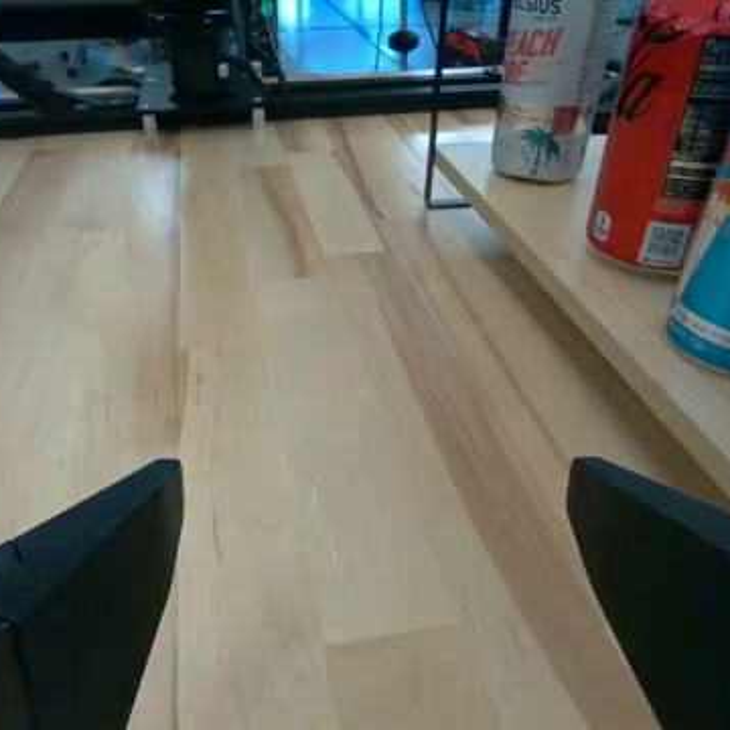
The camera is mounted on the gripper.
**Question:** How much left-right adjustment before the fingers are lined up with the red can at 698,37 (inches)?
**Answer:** 5.3 inches to the right.

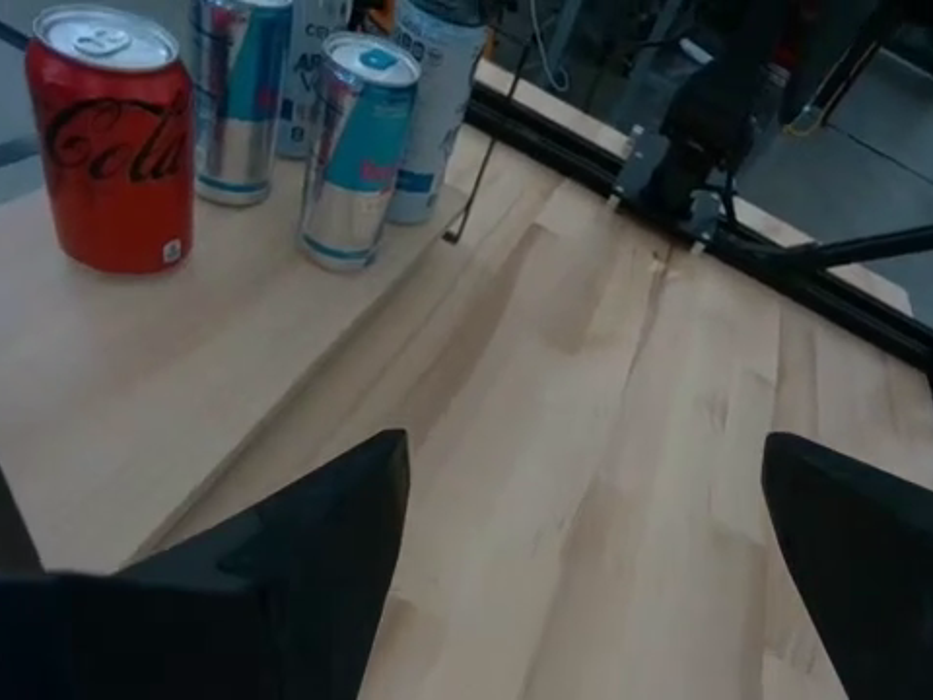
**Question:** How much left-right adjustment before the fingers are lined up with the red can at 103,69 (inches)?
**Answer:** 8.0 inches to the left.

